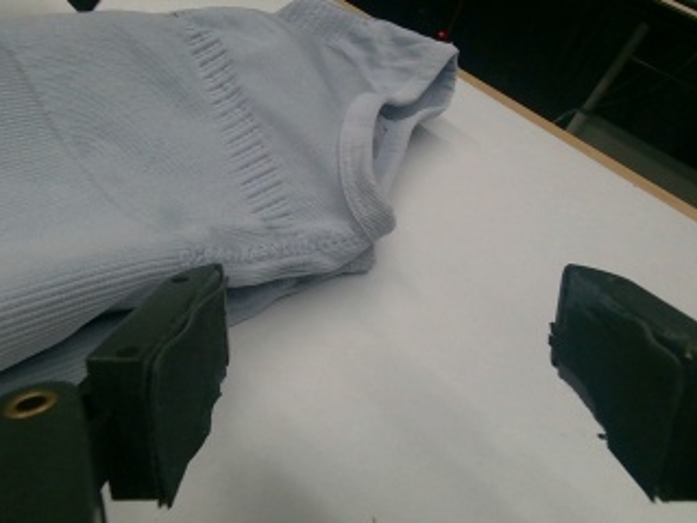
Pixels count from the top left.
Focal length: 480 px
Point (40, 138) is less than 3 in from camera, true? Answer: no
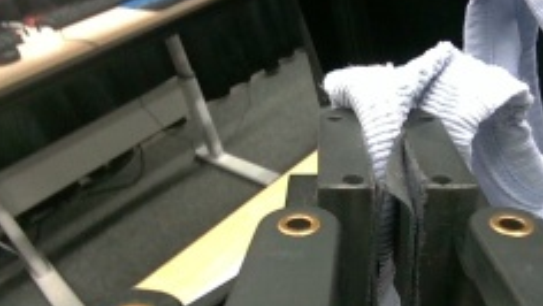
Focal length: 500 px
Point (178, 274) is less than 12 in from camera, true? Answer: no
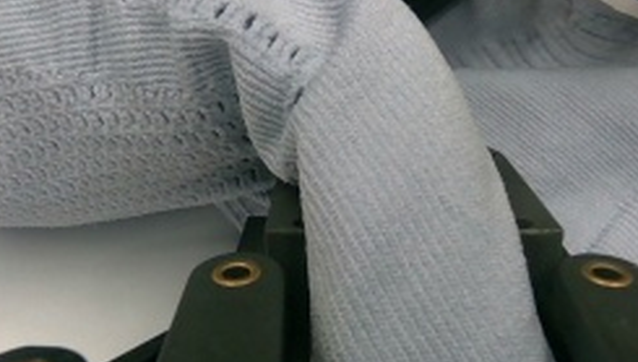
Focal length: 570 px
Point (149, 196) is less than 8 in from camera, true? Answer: yes
